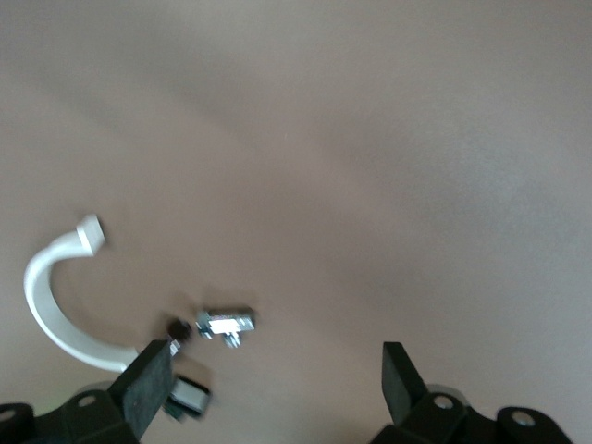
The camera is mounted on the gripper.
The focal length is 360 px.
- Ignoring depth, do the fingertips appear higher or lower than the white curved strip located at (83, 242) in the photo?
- Lower
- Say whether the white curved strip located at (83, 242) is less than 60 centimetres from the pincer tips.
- Yes
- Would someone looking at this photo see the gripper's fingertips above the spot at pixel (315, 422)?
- Yes
